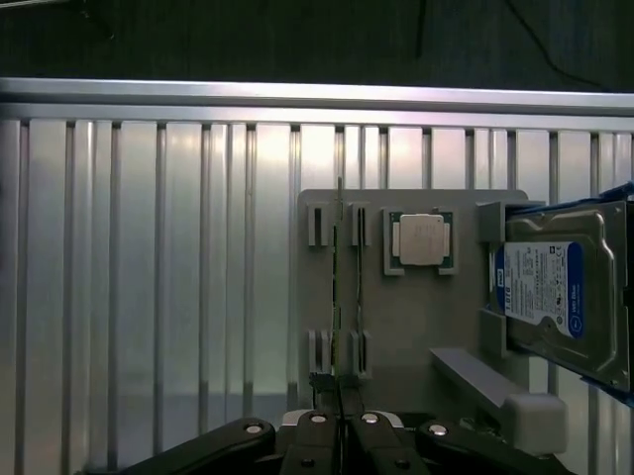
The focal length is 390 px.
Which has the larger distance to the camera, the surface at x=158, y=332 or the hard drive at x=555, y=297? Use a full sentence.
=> In this photo, of the surface at x=158, y=332 and the hard drive at x=555, y=297, the more distant one is the surface at x=158, y=332.
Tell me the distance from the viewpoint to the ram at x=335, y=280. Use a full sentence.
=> From the viewpoint of this photo, the ram at x=335, y=280 is 33.9 centimeters away.
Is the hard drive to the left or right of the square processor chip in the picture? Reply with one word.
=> Right
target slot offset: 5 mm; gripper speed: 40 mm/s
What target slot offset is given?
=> The target slot offset is 5 mm.
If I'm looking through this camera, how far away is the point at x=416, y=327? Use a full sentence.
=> The image puts the point at x=416, y=327 at a depth of 34.3 centimeters.
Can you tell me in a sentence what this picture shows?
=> A dark gripper reaches over a grey holder with computer parts slotted into it, all resting on a ridged metal surface.
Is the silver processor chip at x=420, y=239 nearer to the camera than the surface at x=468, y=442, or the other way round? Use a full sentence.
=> Of the surface at x=468, y=442 and the silver processor chip at x=420, y=239, the shallower in depth is the surface at x=468, y=442.
